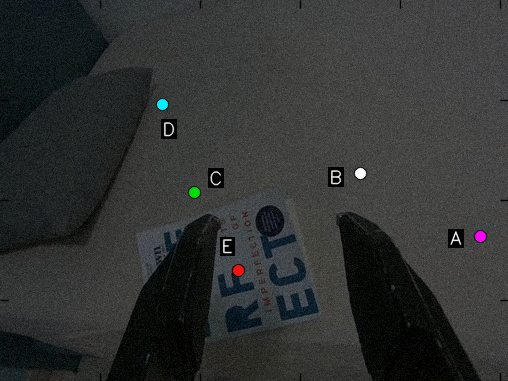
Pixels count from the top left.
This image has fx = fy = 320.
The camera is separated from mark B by 41.6 cm.
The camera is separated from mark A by 33.6 cm.
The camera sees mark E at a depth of 36.2 cm.
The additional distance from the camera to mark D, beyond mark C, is 16.7 cm.
